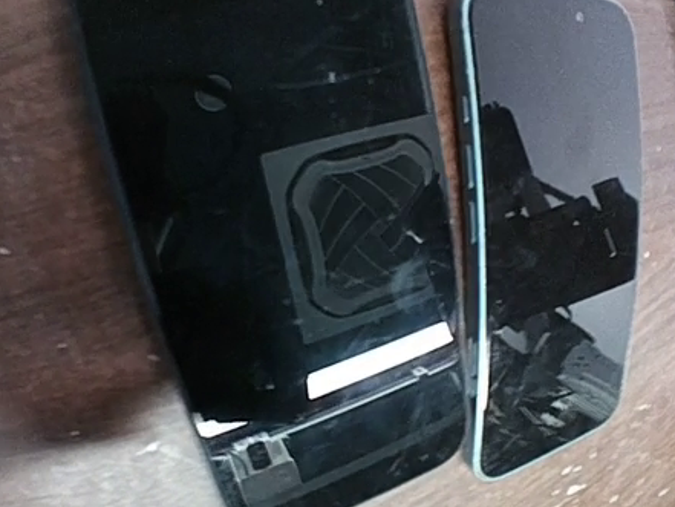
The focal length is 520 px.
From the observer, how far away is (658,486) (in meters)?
0.229

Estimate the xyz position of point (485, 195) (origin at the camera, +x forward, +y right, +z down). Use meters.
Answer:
(0.126, 0.037, -0.015)

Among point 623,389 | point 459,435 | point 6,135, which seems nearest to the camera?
point 6,135

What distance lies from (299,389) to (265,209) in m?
0.041

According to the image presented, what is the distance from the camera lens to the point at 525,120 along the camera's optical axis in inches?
4.99

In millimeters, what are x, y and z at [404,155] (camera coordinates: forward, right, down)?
(114, 15, -22)

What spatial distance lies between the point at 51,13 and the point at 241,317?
0.075 meters

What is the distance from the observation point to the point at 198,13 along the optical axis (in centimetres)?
9.2

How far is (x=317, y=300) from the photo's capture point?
11.2cm

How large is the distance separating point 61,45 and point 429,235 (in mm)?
91

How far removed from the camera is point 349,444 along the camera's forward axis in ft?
0.397

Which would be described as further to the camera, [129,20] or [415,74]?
[415,74]

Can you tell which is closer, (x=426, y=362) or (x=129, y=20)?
(x=129, y=20)

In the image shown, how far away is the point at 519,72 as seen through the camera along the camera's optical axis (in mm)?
123

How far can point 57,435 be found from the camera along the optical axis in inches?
3.91

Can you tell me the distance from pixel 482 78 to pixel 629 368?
13.8cm

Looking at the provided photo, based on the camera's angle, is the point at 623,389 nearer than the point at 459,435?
No

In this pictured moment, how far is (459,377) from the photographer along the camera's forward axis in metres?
0.132

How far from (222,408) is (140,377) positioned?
0.065ft

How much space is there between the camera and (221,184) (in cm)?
9.9

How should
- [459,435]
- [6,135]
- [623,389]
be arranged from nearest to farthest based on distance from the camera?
1. [6,135]
2. [459,435]
3. [623,389]

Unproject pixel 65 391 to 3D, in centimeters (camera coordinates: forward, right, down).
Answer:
(9.9, -5.9, 3.0)

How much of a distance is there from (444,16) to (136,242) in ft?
0.302
